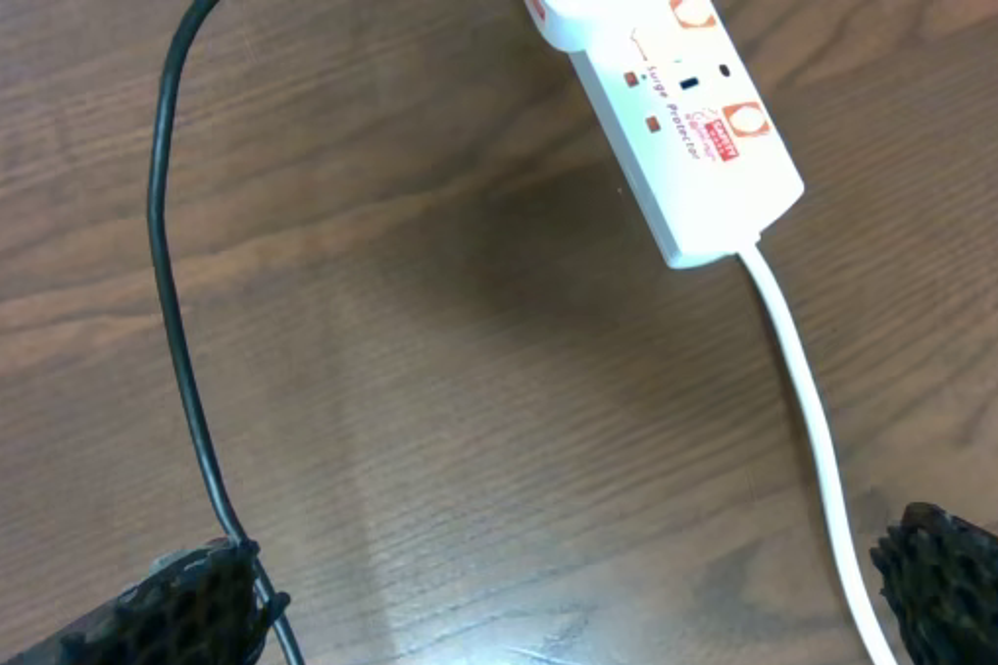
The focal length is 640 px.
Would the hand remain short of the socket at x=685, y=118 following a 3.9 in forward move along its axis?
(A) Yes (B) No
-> A
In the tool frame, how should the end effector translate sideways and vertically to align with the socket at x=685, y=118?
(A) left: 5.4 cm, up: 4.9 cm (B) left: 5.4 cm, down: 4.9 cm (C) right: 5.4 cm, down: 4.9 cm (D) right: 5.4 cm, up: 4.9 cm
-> D
